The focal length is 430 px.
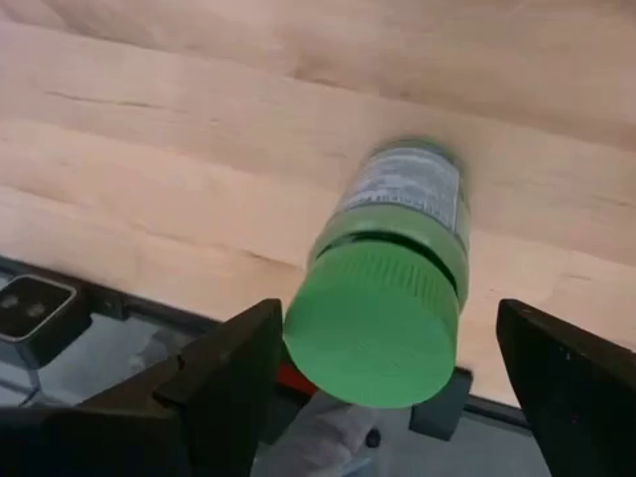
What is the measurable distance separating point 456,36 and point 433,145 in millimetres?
41

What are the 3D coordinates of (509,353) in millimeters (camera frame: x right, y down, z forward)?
(45, 27, 95)

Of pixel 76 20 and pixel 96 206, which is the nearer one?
pixel 76 20

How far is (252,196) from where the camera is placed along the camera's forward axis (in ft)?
0.705

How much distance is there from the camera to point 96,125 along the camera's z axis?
22.4 centimetres

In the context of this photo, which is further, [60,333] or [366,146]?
[60,333]

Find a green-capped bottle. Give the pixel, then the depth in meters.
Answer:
(384, 298), 0.099 meters

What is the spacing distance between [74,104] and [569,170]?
22.9 centimetres

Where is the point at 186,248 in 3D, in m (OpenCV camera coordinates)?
(-0.073, 0.006, 0.248)

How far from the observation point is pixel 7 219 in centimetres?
28.5

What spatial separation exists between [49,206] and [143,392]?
0.246 meters

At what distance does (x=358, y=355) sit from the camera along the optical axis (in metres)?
0.108

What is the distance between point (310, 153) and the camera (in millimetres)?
193

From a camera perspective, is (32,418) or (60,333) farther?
(60,333)

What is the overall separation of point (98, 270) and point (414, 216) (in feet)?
0.766

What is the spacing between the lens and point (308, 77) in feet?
0.578

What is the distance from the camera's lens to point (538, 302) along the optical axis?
0.630ft

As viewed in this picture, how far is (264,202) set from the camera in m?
0.214
